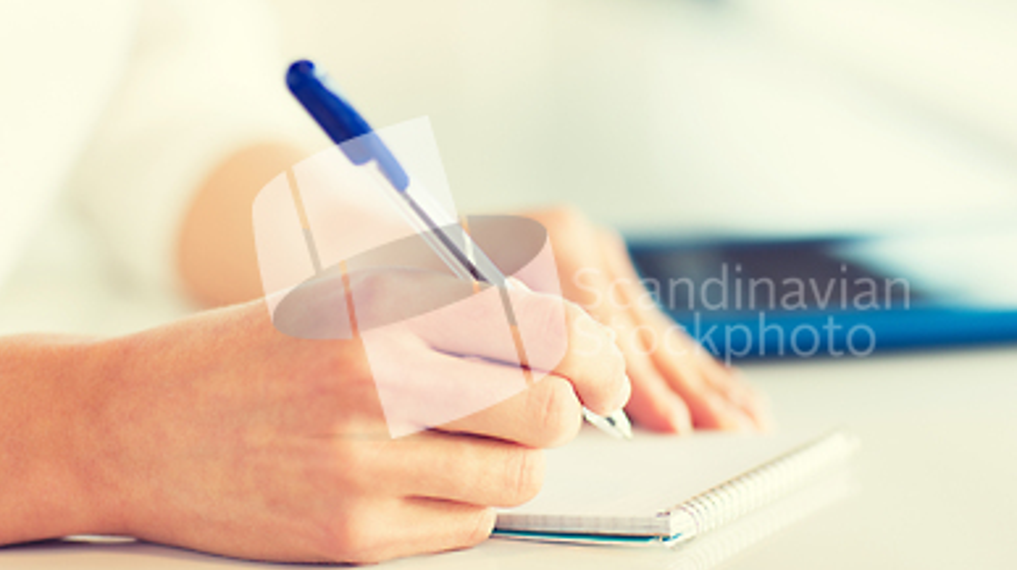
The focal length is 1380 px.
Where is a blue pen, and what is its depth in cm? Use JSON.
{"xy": [413, 200], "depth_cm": 36.7}
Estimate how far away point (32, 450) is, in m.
0.394
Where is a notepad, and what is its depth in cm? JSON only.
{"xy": [666, 484], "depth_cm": 43.3}
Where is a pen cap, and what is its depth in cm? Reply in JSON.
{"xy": [342, 122], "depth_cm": 37.8}
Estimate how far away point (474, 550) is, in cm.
40.0
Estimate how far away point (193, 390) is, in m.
0.386
